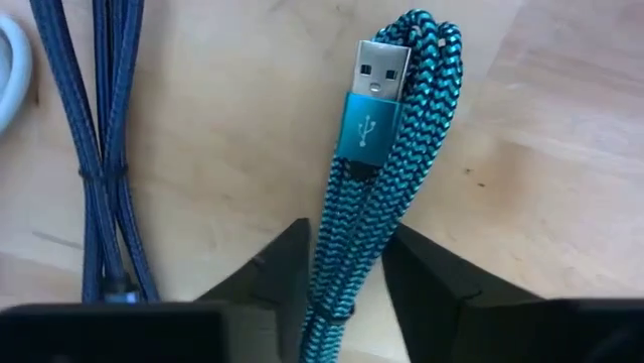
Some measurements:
how far r the fingers from the coil seen at x=342, y=253 Answer: Right now, the coil seen at x=342, y=253 is 1 in from the gripper tips.
